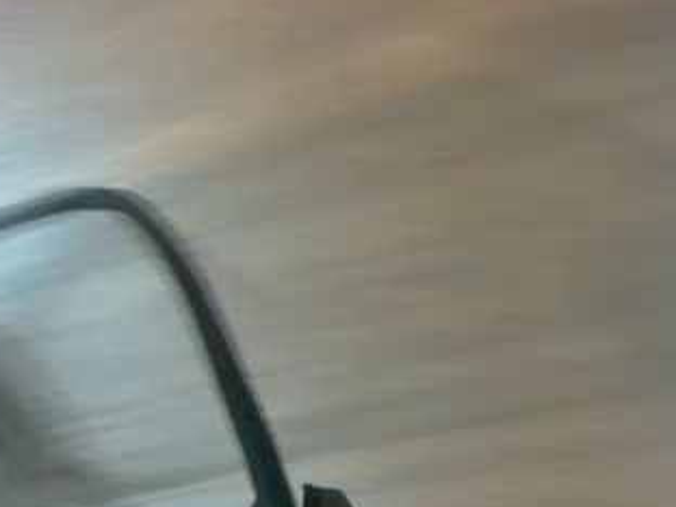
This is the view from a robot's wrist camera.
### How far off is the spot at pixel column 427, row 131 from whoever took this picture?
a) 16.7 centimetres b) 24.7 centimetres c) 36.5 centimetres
a

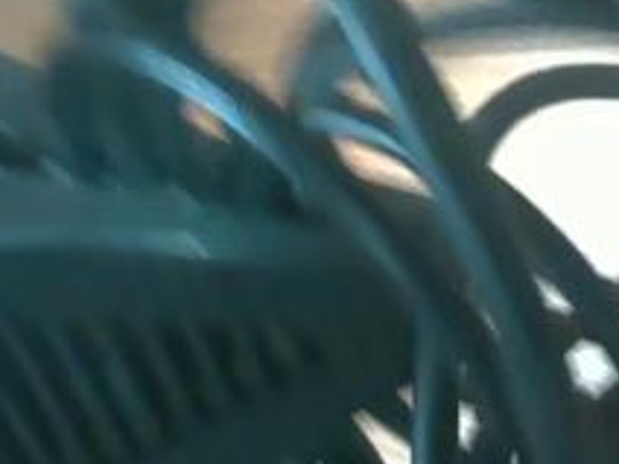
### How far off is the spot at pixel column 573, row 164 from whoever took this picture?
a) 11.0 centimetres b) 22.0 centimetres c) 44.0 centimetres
c

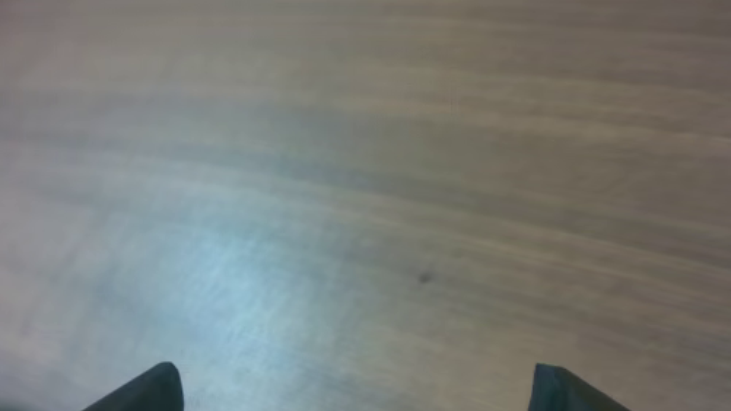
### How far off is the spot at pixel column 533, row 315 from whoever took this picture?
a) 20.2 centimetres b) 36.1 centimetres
a

